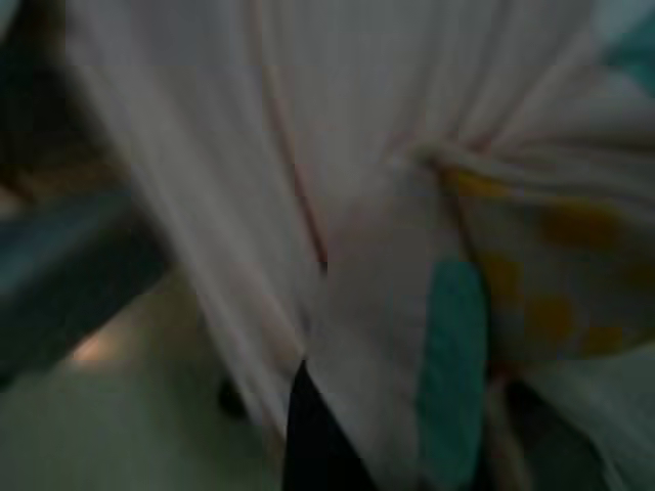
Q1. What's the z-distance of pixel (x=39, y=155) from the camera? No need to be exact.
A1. 86 cm

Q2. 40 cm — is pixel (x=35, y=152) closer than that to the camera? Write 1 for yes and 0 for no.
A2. 0

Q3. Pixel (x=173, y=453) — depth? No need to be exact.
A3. 87 cm

